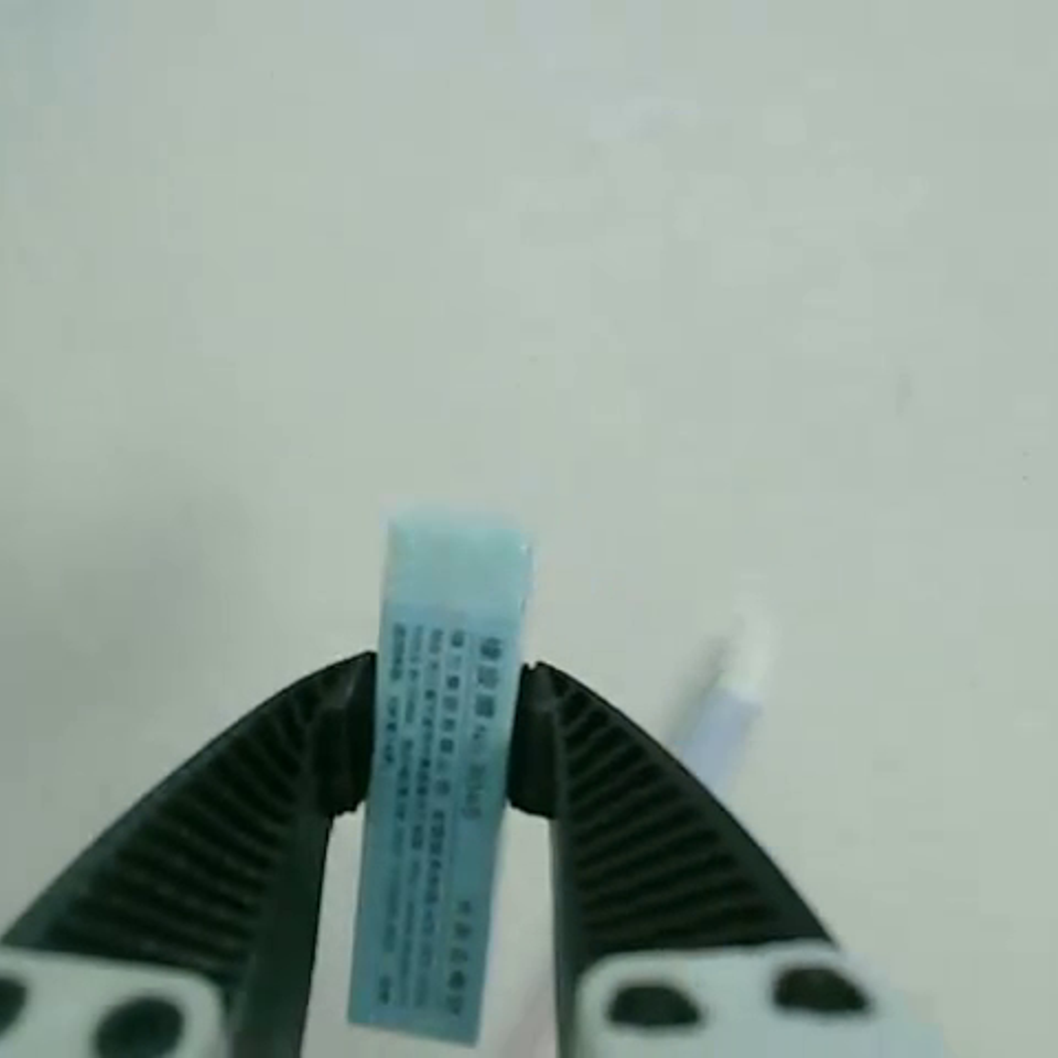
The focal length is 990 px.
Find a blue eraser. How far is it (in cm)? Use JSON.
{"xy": [439, 818], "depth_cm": 13.5}
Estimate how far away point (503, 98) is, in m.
0.251
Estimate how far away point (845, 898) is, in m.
0.248
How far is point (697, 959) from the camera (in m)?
0.082
